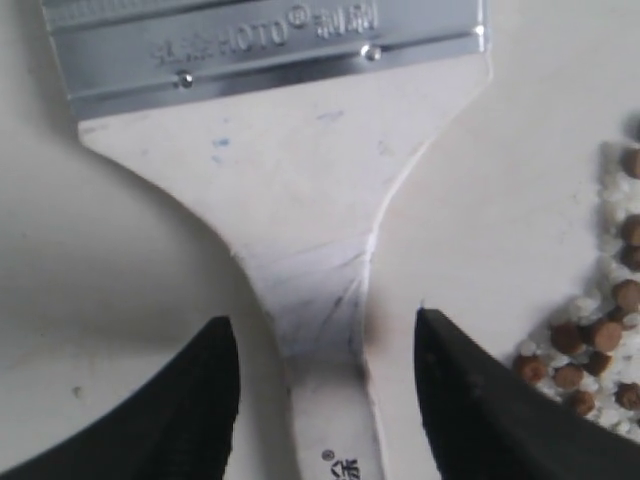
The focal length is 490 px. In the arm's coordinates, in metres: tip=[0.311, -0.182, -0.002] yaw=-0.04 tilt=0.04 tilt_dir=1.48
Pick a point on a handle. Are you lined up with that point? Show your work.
Handle: pixel (320, 401)
Spot straight below the gripper: (324, 343)
Offset right in the image ~ -0.001 m
Offset up in the image ~ -0.016 m
Image right, in the arm's axes = (cos(yaw), sin(yaw)) = (cos(-0.04), sin(-0.04)) = (0.999, -0.040)
Image up, in the arm's axes = (-sin(yaw), cos(yaw)) = (0.040, 0.999)
Move = offset right * image right + offset up * image up = -0.001 * (0.999, -0.040) + (-0.016) * (0.040, 0.999) = (-0.002, -0.016) m
Goal = tip + move = (0.311, -0.182) + (-0.002, -0.016) = (0.309, -0.198) m
Distance to move = sqrt((-0.002)**2 + (-0.016)**2) = 0.016 m
Lined up (within 0.02 m)? 0.016 < 0.02, so yes
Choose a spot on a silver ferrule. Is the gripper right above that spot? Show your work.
Silver ferrule: pixel (271, 45)
Spot straight below the gripper: (324, 343)
Offset right in the image ~ -0.012 m
Offset up in the image ~ 0.070 m
Image right, in the arm's axes = (cos(yaw), sin(yaw)) = (cos(-0.04), sin(-0.04)) = (0.999, -0.040)
Image up, in the arm's axes = (-sin(yaw), cos(yaw)) = (0.040, 0.999)
Move = offset right * image right + offset up * image up = -0.012 * (0.999, -0.040) + 0.070 * (0.040, 0.999) = (-0.009, 0.070) m
Goal = tip + move = (0.311, -0.182) + (-0.009, 0.070) = (0.302, -0.112) m
Distance to move = sqrt((-0.009)**2 + 0.070**2) = 0.071 m
Lined up (within 0.02 m)? 0.071 >= 0.02, so no
